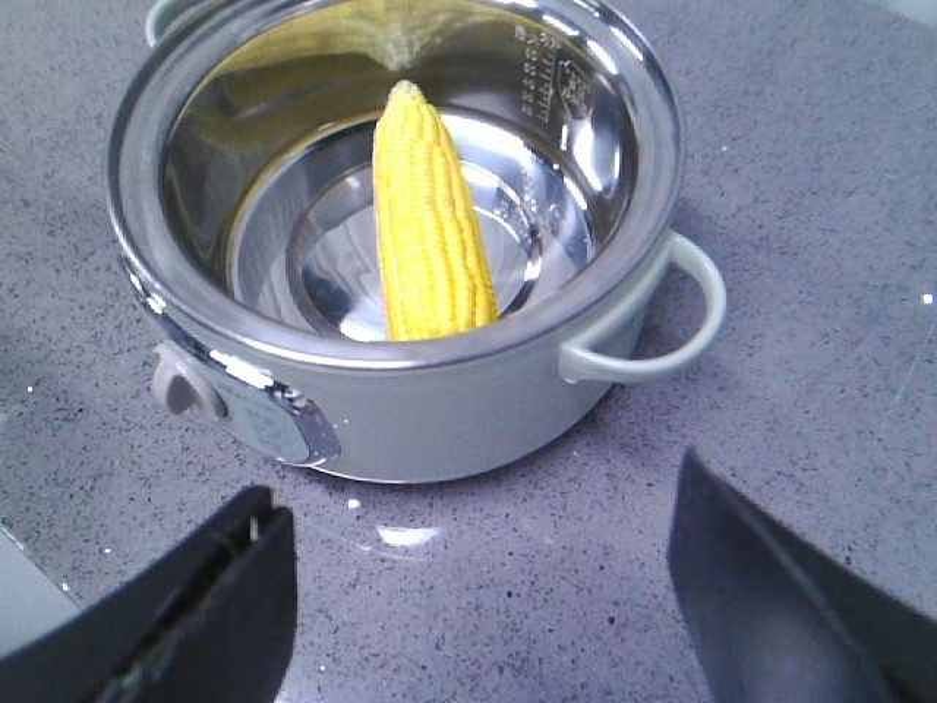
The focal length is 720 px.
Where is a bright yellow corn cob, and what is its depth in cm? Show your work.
Location: (431, 248)
Endpoints: (377, 214), (471, 202)
Apparent span = √((471 − 377)² + (214 − 202)²) = 95 px
True span ≈ 4.5 cm
Depth = focal length × true span ÷ apparent span = 720 × 4.5 ÷ 95 = 34.1 cm
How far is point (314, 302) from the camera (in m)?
0.379
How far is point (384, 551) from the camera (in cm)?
34.7
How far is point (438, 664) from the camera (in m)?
0.323
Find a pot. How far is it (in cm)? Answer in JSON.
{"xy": [242, 213], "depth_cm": 38.1}
